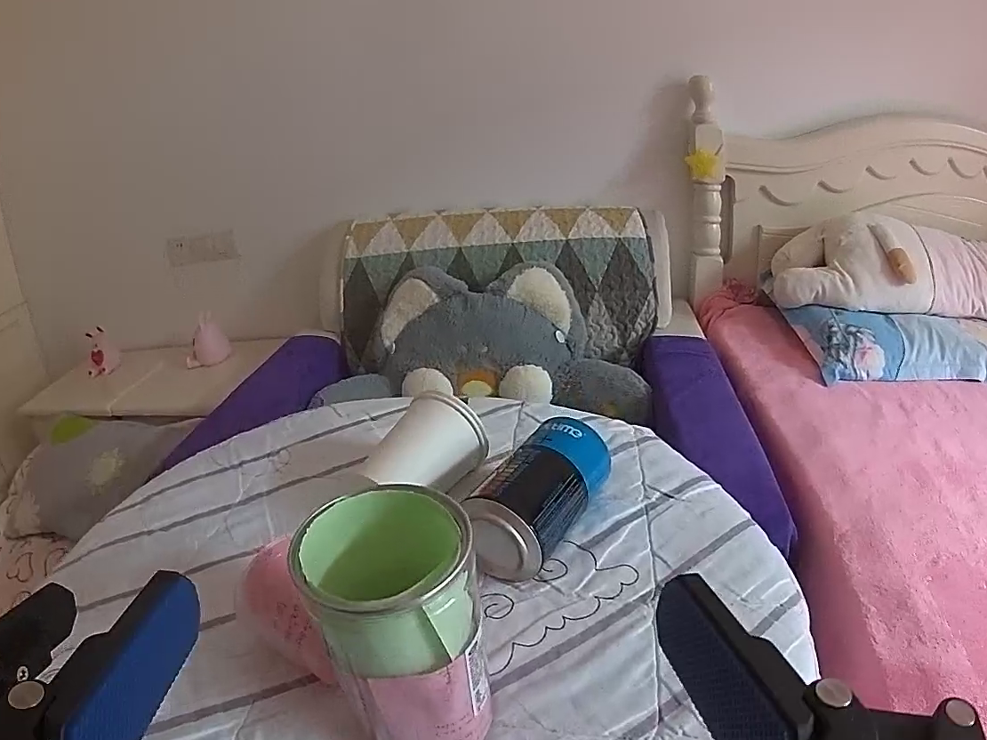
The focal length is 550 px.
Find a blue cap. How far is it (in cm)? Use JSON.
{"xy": [574, 454], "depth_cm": 35.2}
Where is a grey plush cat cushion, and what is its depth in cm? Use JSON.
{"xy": [489, 339], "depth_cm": 97.4}
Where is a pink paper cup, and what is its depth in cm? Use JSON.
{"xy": [284, 615], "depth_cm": 27.0}
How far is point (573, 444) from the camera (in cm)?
35.8
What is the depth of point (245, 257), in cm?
140.9
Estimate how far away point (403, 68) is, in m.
1.070
